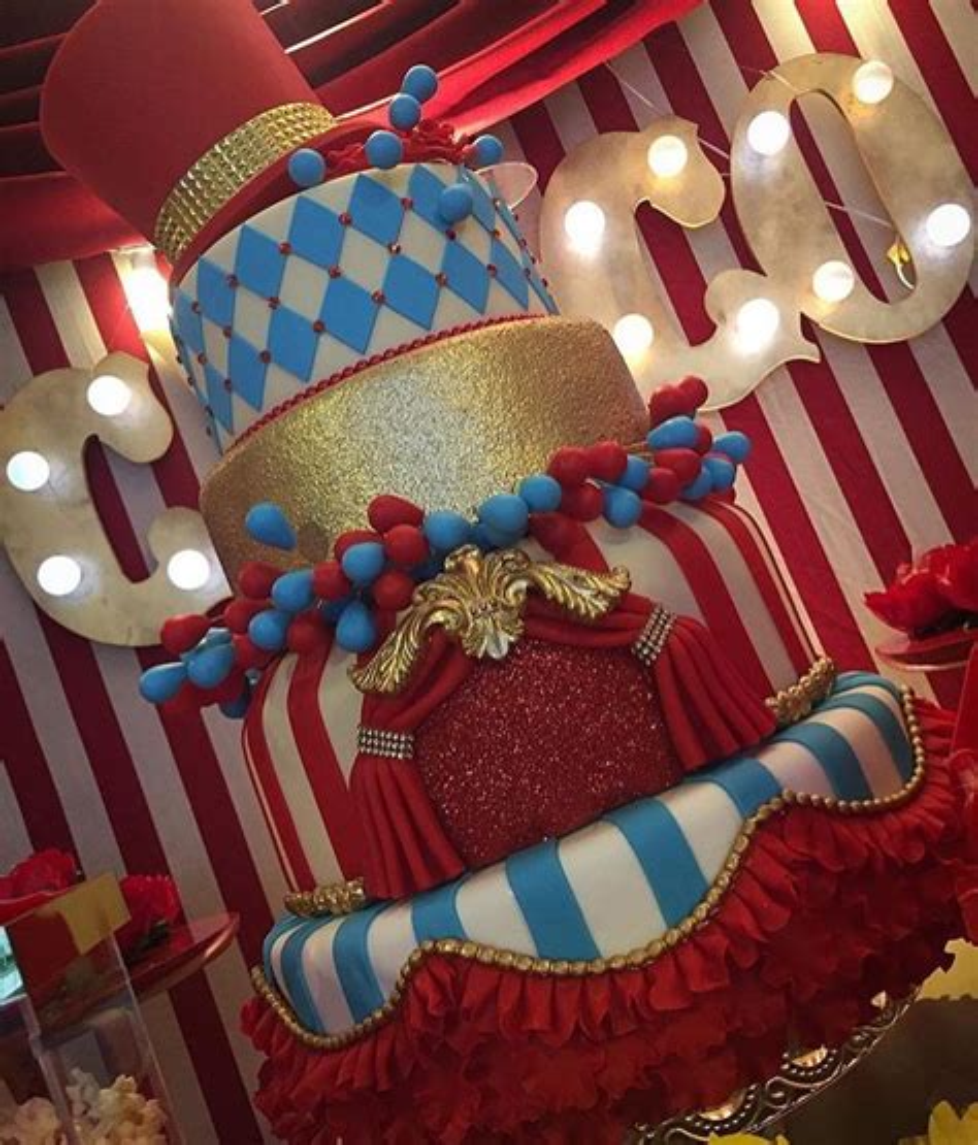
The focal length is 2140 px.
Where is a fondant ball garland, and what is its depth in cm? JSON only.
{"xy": [426, 547], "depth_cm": 104.1}
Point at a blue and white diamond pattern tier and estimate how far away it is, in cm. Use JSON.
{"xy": [343, 287], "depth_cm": 112.5}
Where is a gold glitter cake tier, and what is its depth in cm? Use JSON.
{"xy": [424, 434], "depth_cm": 109.9}
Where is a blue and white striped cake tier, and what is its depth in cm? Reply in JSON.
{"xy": [599, 865], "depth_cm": 99.2}
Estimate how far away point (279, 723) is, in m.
1.106
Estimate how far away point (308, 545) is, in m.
1.122
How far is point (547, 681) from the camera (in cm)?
102.9
